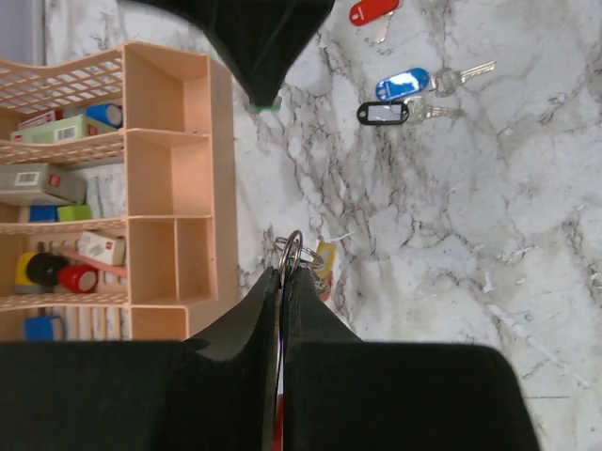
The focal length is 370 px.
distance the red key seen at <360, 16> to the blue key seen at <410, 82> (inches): 3.3
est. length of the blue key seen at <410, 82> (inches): 1.9
